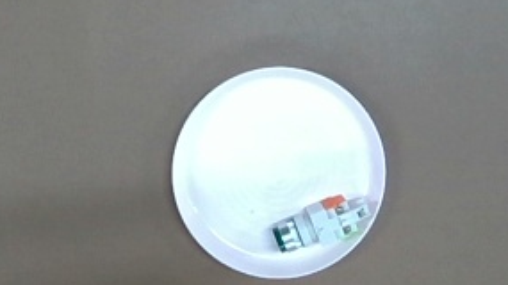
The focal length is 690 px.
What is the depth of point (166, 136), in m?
0.613
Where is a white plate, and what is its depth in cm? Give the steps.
Location: (277, 141)
Edges: (173, 172), (384, 172)
Size in pixels = 384 - 173 = 211 px
Physical size ≈ 18.3 cm
Distance from the camera = focal length * physical size / size in pixels = 690 * 18.3 / 211 = 59.8 cm
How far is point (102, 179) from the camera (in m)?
0.618
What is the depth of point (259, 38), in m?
0.601
